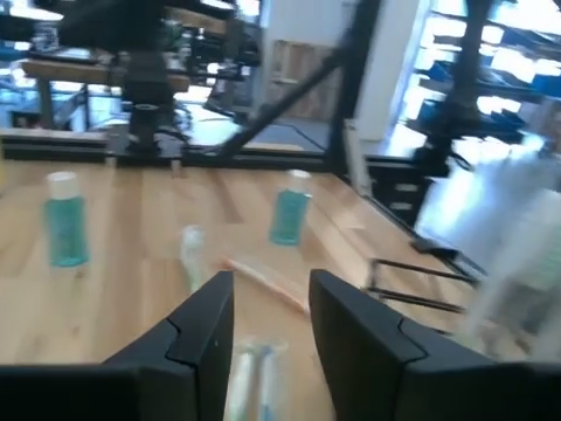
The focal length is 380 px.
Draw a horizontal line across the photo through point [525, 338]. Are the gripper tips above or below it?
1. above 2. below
1. above
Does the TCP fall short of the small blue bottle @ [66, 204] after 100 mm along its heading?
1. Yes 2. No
1. Yes
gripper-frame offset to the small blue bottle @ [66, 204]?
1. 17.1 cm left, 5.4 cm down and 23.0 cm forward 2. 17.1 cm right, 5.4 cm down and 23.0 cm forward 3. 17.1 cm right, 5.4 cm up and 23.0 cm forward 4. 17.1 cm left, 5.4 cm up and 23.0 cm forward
1. 17.1 cm left, 5.4 cm down and 23.0 cm forward
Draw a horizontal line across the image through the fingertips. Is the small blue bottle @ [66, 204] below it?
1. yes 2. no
2. no
